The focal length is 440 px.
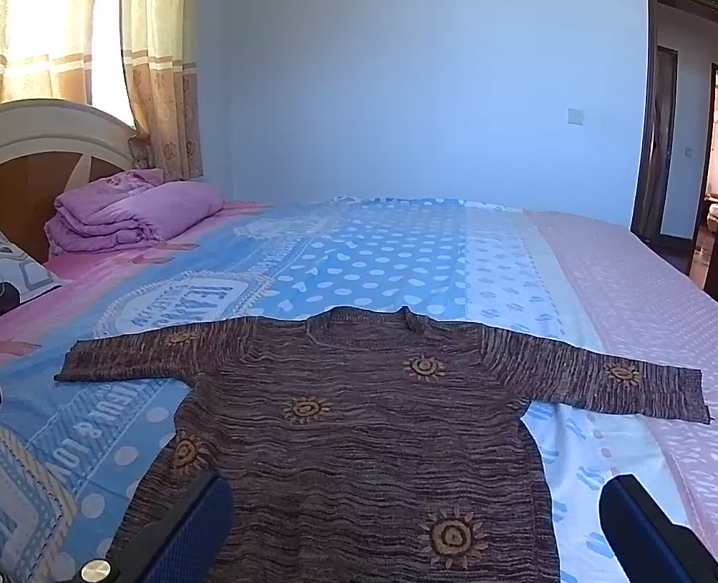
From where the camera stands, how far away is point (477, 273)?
0.86 metres

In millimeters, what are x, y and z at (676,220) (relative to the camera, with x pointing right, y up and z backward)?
(2895, 771, -3291)

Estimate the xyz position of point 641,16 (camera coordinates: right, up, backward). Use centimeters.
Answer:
(150.7, 166.6, -177.4)

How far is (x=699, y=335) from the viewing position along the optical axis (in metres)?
0.61

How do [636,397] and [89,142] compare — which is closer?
[636,397]

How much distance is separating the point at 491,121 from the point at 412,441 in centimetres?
223.3

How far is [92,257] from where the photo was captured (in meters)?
1.10

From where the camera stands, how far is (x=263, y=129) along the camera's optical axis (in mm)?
2495

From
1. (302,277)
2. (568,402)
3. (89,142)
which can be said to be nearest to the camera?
(568,402)

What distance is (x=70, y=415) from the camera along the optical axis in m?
0.45

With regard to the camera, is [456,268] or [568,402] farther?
[456,268]

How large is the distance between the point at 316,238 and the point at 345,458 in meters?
0.79

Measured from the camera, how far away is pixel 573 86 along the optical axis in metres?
2.05

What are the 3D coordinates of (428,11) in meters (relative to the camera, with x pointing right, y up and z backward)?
(0.322, 1.574, -2.076)

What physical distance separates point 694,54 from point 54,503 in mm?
4705

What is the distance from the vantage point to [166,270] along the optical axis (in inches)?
37.20

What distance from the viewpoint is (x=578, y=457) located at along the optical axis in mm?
365

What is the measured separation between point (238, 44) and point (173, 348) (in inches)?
94.72

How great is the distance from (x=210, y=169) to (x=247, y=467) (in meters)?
2.24

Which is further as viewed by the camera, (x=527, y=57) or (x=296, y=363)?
(x=527, y=57)

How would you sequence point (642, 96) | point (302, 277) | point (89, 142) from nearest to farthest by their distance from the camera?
point (302, 277) < point (89, 142) < point (642, 96)

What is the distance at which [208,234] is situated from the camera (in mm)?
1231

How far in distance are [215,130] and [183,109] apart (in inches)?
18.39
